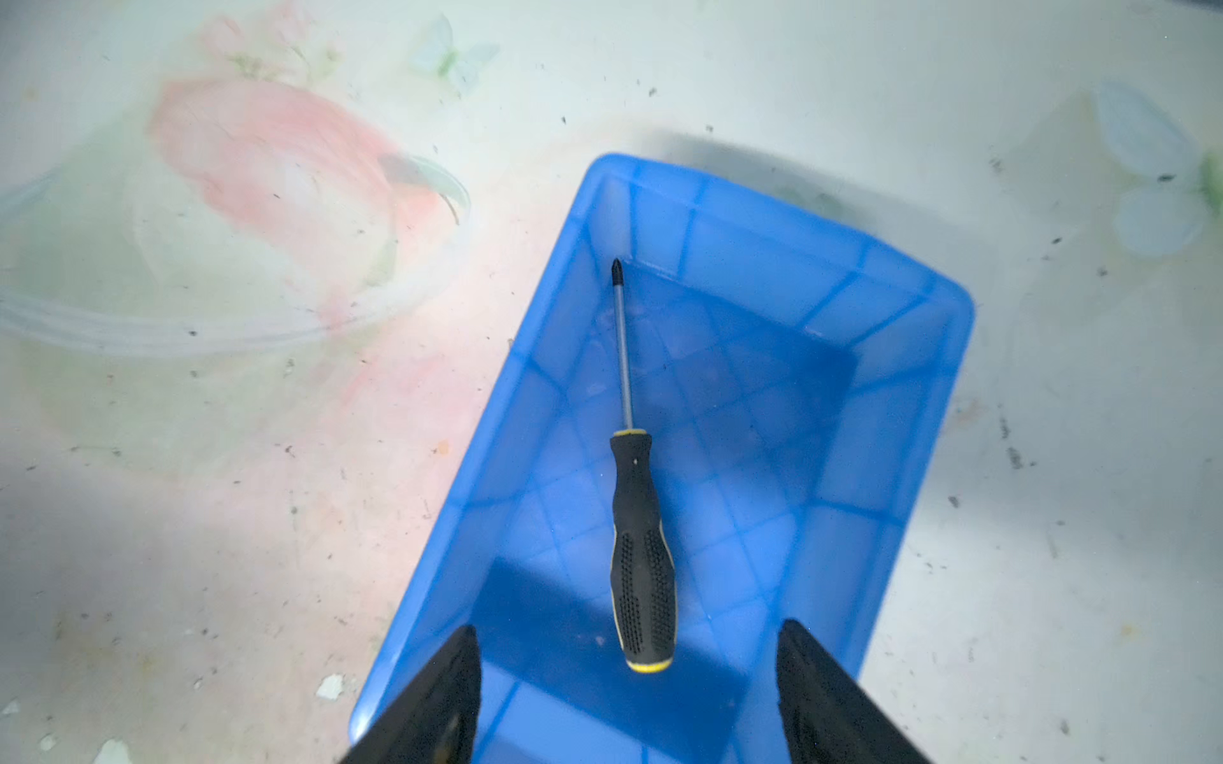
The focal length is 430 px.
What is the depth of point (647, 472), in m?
0.180
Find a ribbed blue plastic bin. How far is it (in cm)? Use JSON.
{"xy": [796, 335], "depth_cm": 19.5}
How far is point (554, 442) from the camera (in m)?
0.195
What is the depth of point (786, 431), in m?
0.189
